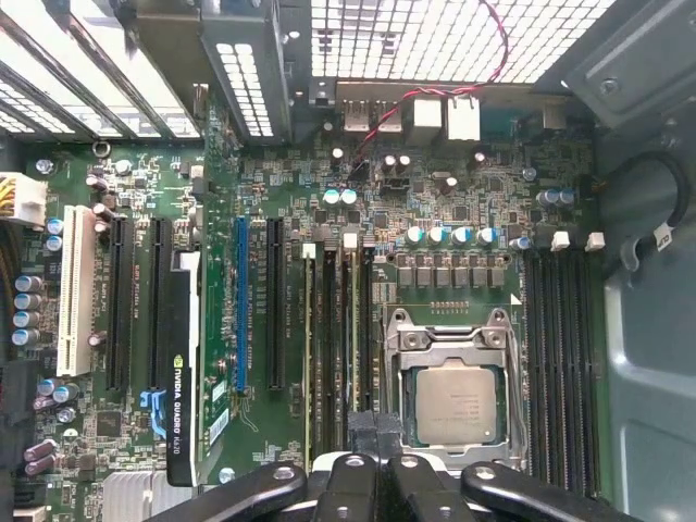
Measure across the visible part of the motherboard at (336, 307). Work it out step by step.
True size ≈ 31.4 cm
Opposite edges: (21, 316), (601, 300)
Apparent size = √((601 - 21)² + (316 - 300)²) = 580 px
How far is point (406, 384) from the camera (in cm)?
23.2
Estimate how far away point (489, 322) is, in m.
0.240
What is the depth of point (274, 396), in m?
0.231
